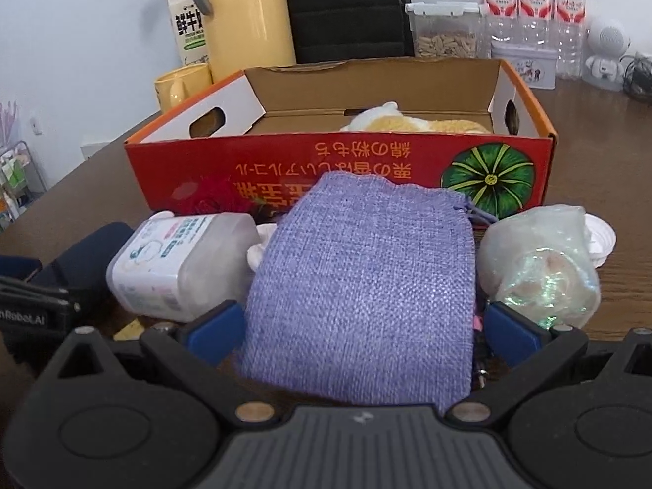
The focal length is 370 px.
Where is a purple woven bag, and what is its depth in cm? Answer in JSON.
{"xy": [359, 310], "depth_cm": 14.2}
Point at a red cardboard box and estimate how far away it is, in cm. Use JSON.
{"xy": [247, 144], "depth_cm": 23.1}
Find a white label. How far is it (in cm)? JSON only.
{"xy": [145, 271], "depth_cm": 17.0}
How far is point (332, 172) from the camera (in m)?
0.228
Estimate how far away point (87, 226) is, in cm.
29.5
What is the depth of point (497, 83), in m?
0.370
